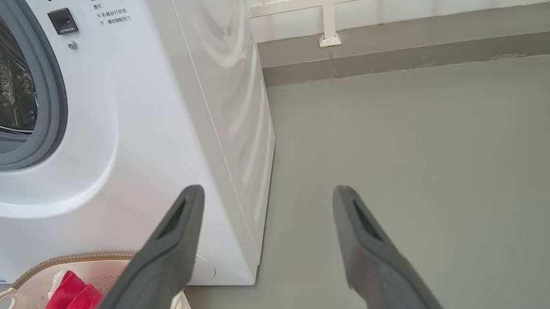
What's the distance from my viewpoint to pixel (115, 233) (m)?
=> 0.469
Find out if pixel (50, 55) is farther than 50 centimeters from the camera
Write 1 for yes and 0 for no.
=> 0
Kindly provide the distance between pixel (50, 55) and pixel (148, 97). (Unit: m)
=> 0.114
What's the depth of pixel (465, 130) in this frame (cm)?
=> 77.0
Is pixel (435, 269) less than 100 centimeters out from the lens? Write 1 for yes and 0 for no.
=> 1
